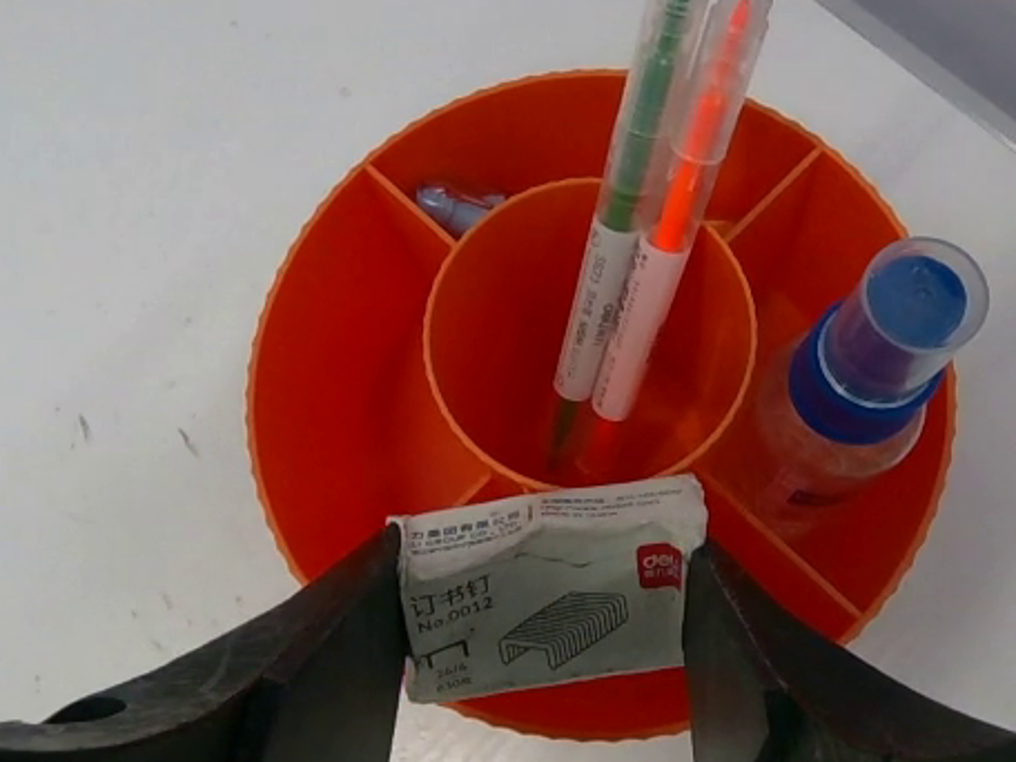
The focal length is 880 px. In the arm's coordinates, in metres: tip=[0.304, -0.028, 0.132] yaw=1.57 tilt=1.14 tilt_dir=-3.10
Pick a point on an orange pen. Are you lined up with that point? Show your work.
Orange pen: at (694, 165)
Spot straight below the gripper: (544, 558)
Error right in the image ~ 0.027 m
Error up in the image ~ 0.068 m
Image right, in the arm's axes = (cos(yaw), sin(yaw)) = (cos(1.57), sin(1.57)) = (0.001, 1.000)
Image up, in the arm's axes = (-sin(yaw), cos(yaw)) = (-1.000, 0.001)
Move = error right * image right + error up * image up = 0.027 * (0.001, 1.000) + 0.068 * (-1.000, 0.001) = (-0.068, 0.027) m
New position = tip + move = (0.304, -0.028) + (-0.068, 0.027) = (0.236, -0.001) m
Distance to move = sqrt((-0.068)**2 + 0.027**2) = 0.073 m
Lined up (within 0.02 m)? 0.073 >= 0.02, so no
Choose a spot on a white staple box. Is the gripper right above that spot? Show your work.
White staple box: at (549, 589)
Spot straight below the gripper: (544, 558)
Error right in the image ~ 0.002 m
Error up in the image ~ -0.006 m
Image right, in the arm's axes = (cos(yaw), sin(yaw)) = (cos(1.57), sin(1.57)) = (0.001, 1.000)
Image up, in the arm's axes = (-sin(yaw), cos(yaw)) = (-1.000, 0.001)
Move = error right * image right + error up * image up = 0.002 * (0.001, 1.000) + (-0.006) * (-1.000, 0.001) = (0.006, 0.002) m
New position = tip + move = (0.304, -0.028) + (0.006, 0.002) = (0.310, -0.026) m
Distance to move = sqrt(0.006**2 + 0.002**2) = 0.006 m
Lined up (within 0.02 m)? 0.006 < 0.02, so yes
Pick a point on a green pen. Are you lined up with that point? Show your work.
Green pen: at (631, 186)
Spot straight below the gripper: (544, 558)
Error right in the image ~ 0.016 m
Error up in the image ~ 0.068 m
Image right, in the arm's axes = (cos(yaw), sin(yaw)) = (cos(1.57), sin(1.57)) = (0.001, 1.000)
Image up, in the arm's axes = (-sin(yaw), cos(yaw)) = (-1.000, 0.001)
Move = error right * image right + error up * image up = 0.016 * (0.001, 1.000) + 0.068 * (-1.000, 0.001) = (-0.068, 0.016) m
New position = tip + move = (0.304, -0.028) + (-0.068, 0.016) = (0.236, -0.012) m
Distance to move = sqrt((-0.068)**2 + 0.016**2) = 0.070 m
Lined up (within 0.02 m)? 0.070 >= 0.02, so no
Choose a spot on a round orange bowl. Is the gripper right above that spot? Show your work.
Round orange bowl: at (326, 353)
Spot straight below the gripper: (544, 558)
Error right in the image ~ -0.062 m
Error up in the image ~ 0.058 m
Image right, in the arm's axes = (cos(yaw), sin(yaw)) = (cos(1.57), sin(1.57)) = (0.001, 1.000)
Image up, in the arm's axes = (-sin(yaw), cos(yaw)) = (-1.000, 0.001)
Move = error right * image right + error up * image up = -0.062 * (0.001, 1.000) + 0.058 * (-1.000, 0.001) = (-0.058, -0.062) m
New position = tip + move = (0.304, -0.028) + (-0.058, -0.062) = (0.246, -0.090) m
Distance to move = sqrt((-0.058)**2 + (-0.062)**2) = 0.085 m
Lined up (within 0.02 m)? 0.085 >= 0.02, so no
